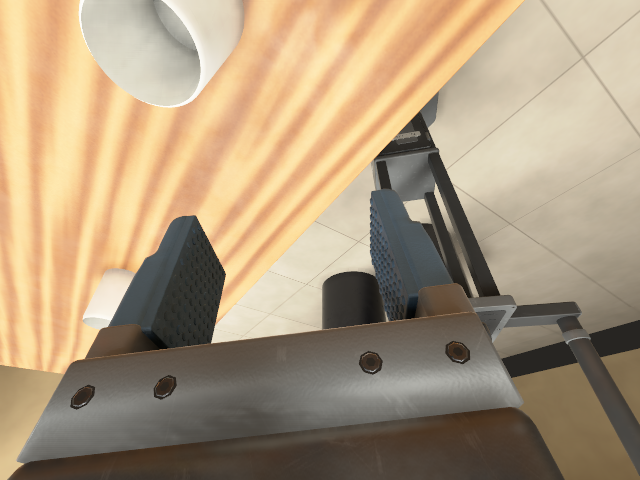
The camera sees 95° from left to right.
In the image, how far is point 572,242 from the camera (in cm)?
175.5

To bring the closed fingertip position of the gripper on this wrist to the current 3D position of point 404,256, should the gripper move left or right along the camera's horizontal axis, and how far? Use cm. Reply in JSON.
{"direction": "right", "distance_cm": 3.9}

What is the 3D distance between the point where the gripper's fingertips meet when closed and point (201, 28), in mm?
173

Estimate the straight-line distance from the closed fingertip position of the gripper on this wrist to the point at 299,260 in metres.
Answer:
1.804

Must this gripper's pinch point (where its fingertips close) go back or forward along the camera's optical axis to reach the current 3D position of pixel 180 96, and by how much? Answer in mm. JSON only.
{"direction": "forward", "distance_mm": 107}

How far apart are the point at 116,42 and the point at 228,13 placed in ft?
0.297

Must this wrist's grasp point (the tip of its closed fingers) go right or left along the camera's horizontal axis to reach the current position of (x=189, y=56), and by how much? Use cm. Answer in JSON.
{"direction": "left", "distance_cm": 11.8}

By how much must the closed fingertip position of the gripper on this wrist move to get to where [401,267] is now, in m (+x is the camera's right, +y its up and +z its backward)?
(0.037, -0.010, 0.044)

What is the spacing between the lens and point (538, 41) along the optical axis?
96.5 cm

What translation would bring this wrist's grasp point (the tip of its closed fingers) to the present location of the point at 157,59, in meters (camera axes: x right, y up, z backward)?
(-0.133, 0.160, -0.132)

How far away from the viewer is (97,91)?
1.121 feet

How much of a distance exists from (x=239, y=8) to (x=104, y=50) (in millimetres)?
125

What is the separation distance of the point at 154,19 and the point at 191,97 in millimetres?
124

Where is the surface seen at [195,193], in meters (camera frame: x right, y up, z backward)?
(-0.196, 0.073, -0.461)

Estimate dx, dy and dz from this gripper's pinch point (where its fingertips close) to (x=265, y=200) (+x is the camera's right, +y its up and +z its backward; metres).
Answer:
(-0.075, 0.062, -0.340)

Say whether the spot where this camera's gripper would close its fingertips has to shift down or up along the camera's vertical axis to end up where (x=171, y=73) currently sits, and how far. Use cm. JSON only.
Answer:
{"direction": "up", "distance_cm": 14.8}

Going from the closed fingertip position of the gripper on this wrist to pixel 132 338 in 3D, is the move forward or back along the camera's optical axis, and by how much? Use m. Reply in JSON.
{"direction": "back", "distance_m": 0.053}

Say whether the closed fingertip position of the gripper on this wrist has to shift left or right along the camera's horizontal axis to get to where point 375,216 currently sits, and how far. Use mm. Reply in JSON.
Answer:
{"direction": "right", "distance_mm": 34}

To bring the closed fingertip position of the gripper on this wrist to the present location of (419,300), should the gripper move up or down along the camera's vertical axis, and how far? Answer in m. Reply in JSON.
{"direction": "down", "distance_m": 0.018}

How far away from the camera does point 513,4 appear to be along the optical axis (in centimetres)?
27.6
